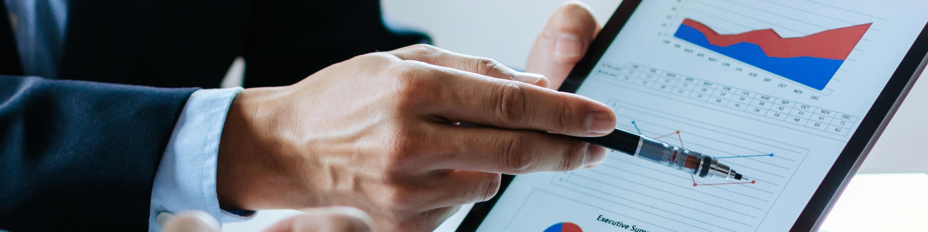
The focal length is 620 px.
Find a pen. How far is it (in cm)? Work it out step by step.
Position in the image: (664, 154)
Endpoints: (575, 137), (746, 178)
Apparent size = sqrt((746 - 575)^2 + (178 - 137)^2) = 176 px
Physical size ≈ 7.8 cm
Distance = focal length * physical size / apparent size = 620 * 7.8 / 176 = 27.5 cm
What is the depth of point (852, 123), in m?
0.287
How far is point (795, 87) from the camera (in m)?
0.309
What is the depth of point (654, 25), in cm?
35.7
